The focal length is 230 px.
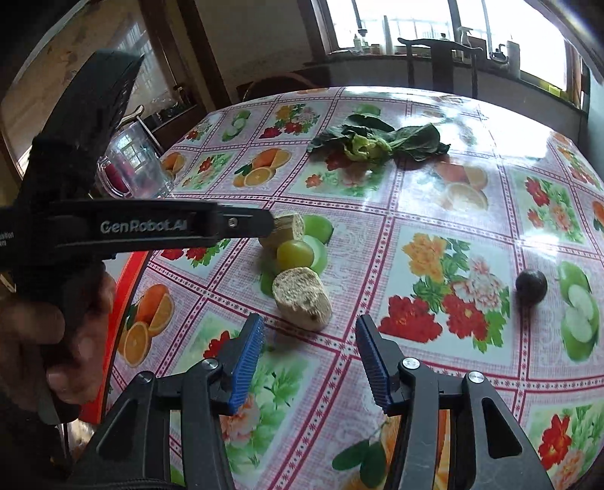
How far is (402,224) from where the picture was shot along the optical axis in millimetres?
185

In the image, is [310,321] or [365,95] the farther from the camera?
[365,95]

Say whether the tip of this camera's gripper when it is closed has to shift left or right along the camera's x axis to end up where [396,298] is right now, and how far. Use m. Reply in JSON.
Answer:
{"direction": "right", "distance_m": 0.058}

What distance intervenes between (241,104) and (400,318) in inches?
19.80

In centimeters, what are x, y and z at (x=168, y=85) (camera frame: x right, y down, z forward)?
(-98.0, -122.1, 105.6)

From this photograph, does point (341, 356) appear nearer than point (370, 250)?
Yes

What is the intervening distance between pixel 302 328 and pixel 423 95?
15.95 inches

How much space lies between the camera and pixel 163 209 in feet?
0.230

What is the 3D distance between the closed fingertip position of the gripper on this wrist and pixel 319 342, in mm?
21

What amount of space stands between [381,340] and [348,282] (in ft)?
0.242

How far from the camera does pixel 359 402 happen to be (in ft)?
0.367

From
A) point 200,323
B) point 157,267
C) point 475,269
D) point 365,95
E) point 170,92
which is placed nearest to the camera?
point 475,269

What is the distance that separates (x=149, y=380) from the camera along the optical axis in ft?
0.198

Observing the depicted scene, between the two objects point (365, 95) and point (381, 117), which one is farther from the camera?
point (365, 95)

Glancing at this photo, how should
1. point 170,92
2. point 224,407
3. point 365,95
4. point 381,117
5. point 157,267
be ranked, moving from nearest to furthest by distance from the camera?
point 224,407
point 157,267
point 381,117
point 365,95
point 170,92

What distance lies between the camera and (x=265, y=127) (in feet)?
1.166

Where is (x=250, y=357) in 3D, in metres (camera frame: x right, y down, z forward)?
(-0.025, 0.042, 0.091)

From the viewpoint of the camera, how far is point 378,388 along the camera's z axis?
7.5 cm

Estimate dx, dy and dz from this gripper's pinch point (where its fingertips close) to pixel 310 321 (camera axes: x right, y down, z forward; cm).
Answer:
(0.1, 0.0, 0.6)

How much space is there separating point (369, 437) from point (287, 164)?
300 millimetres

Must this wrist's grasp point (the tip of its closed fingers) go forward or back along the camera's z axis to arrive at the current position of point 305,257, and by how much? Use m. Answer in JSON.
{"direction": "forward", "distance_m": 0.036}

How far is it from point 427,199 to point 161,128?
1.495 metres

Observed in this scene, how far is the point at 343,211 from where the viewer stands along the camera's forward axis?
20.9cm

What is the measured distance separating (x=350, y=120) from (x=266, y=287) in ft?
0.793

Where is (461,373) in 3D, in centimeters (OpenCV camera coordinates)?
(9.2, 6.8, 10.4)

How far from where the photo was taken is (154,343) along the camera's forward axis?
0.537 ft

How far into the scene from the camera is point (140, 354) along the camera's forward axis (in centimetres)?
15.8
